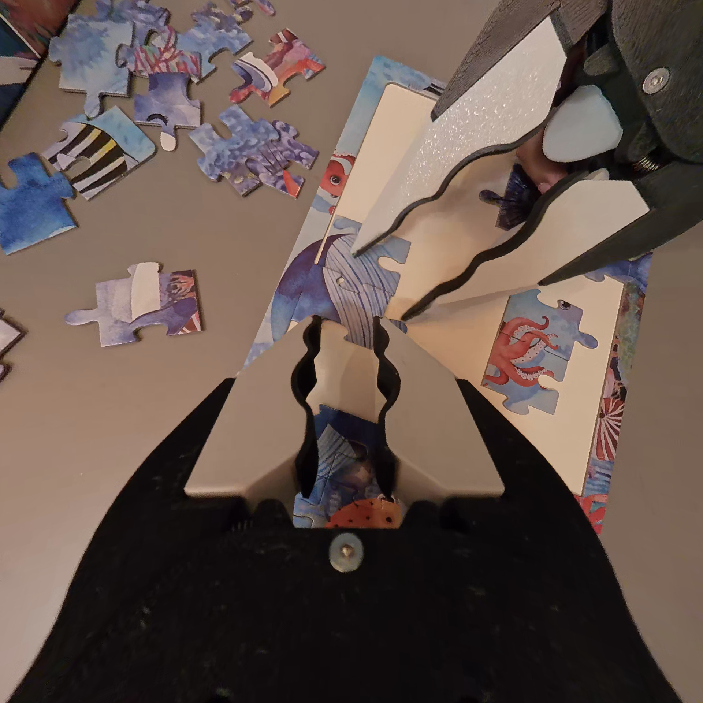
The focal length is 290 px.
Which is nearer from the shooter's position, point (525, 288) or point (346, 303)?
point (525, 288)

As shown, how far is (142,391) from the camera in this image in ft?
0.481

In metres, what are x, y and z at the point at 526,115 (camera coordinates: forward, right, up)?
(0.104, 0.061, 0.083)

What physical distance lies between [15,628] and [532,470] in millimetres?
216

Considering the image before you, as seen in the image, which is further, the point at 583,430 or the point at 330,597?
the point at 583,430

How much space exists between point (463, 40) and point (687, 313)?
0.776 ft

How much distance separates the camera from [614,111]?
10.7 centimetres

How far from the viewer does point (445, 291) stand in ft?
0.466

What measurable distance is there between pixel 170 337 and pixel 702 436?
31.8 cm

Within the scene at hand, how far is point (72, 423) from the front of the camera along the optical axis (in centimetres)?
14.0

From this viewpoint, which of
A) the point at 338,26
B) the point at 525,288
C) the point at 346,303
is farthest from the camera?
the point at 338,26

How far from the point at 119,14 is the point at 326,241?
179 mm

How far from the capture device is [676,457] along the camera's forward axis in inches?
7.04

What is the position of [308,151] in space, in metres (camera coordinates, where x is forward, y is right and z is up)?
(0.175, -0.026, 0.119)

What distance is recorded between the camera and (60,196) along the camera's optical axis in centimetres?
15.4

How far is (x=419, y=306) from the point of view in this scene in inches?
6.01

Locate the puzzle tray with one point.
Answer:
[449, 334]

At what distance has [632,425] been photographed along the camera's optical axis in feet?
0.584
